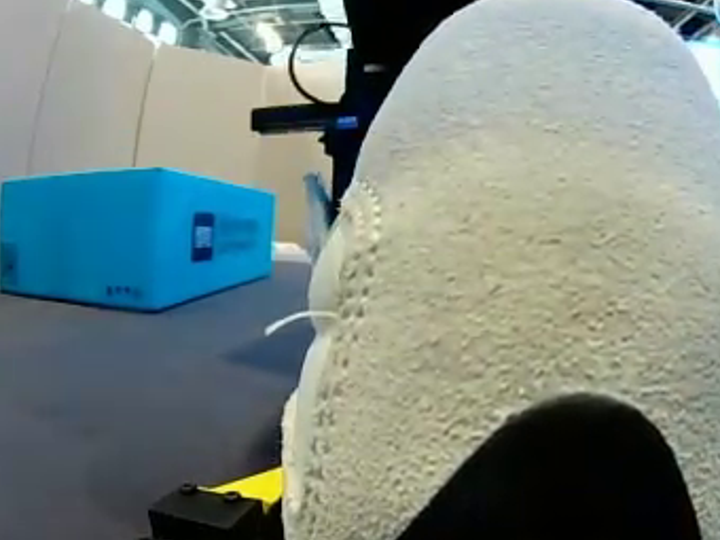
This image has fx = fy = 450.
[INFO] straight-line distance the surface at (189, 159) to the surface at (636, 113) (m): 2.80
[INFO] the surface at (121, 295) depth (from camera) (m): 0.42
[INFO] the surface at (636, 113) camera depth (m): 0.06
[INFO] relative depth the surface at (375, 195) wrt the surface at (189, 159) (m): -2.48
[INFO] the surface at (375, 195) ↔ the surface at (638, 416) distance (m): 0.05
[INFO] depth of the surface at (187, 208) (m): 0.47
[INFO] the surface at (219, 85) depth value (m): 2.56
